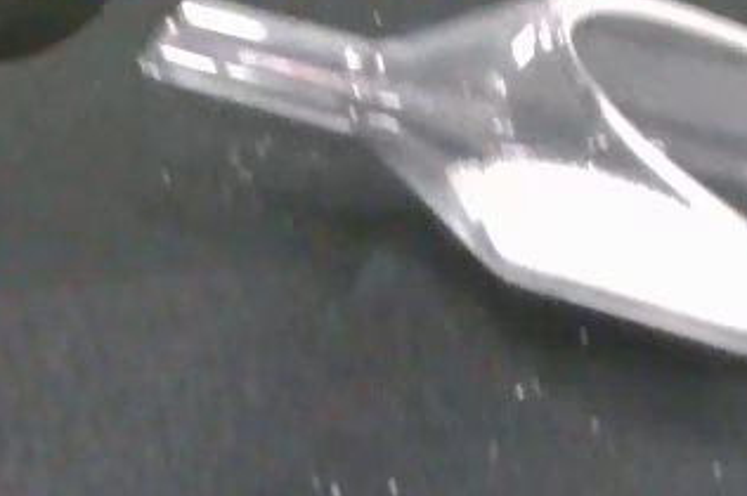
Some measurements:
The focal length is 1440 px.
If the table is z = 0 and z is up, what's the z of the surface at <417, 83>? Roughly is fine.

Its height is 2 centimeters.

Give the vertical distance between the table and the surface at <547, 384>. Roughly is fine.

Its height is 0 centimeters.

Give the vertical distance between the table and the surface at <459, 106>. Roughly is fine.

It's 2 centimeters up.

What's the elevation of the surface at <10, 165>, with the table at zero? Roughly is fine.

Its height is 0 centimeters.

